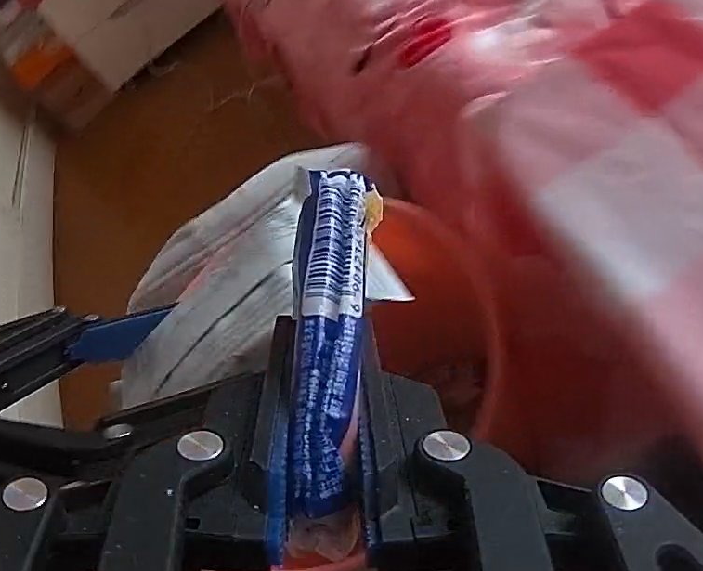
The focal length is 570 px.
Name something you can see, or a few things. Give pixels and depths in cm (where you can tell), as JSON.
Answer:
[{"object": "packet", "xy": [227, 255]}, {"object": "tissue pack", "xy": [333, 246], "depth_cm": 10.6}, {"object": "basin", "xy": [454, 292]}]

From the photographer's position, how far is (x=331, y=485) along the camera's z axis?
0.088 m

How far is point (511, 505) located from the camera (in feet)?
0.230

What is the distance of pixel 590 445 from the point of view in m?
0.281

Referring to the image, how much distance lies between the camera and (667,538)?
0.195 feet

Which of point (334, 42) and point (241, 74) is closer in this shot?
point (334, 42)

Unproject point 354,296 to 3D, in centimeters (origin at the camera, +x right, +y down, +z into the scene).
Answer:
(0.1, 0.2, 10.1)

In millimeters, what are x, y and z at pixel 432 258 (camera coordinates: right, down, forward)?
(46, -15, 324)

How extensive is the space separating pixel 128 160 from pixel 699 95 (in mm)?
1602

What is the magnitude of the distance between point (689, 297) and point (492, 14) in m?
0.316

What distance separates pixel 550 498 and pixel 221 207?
39.0cm

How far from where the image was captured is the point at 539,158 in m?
0.208

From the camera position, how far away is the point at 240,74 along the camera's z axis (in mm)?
1473

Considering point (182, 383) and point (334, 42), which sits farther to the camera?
point (334, 42)

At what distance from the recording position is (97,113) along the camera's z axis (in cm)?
180.1

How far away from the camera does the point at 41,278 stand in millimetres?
1401

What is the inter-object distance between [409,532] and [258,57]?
41.36 inches

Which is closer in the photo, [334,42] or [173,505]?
[173,505]
